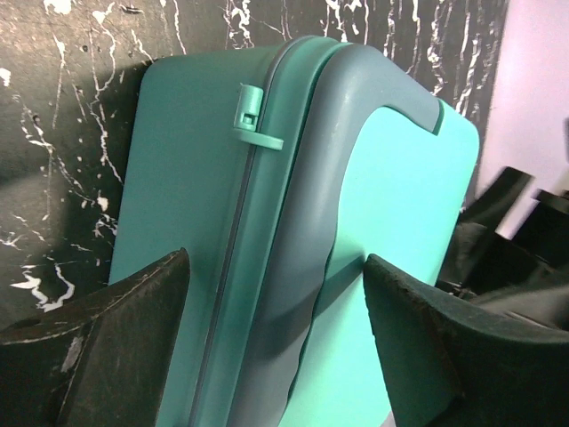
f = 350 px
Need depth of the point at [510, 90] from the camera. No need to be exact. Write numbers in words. sixty-three centimetres
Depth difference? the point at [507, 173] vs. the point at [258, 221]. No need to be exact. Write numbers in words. fifteen centimetres
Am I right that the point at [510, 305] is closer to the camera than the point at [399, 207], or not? no
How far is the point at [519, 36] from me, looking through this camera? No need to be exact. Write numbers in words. fifty-nine centimetres
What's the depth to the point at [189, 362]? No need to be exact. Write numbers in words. fourteen centimetres
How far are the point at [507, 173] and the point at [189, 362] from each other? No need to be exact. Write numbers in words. twenty-seven centimetres
